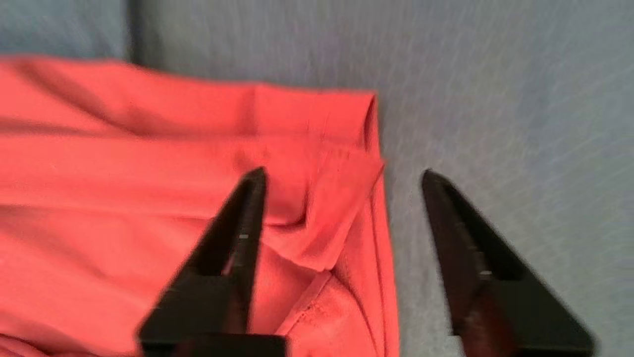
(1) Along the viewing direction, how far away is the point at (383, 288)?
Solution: The z-distance from the camera to the point at (383, 288) is 15.4 cm.
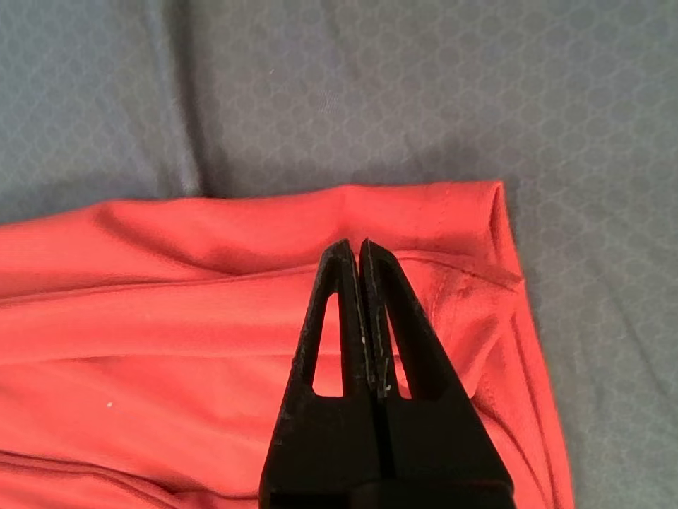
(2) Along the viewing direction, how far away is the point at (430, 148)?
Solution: The z-distance from the camera to the point at (430, 148) is 15.4 cm.
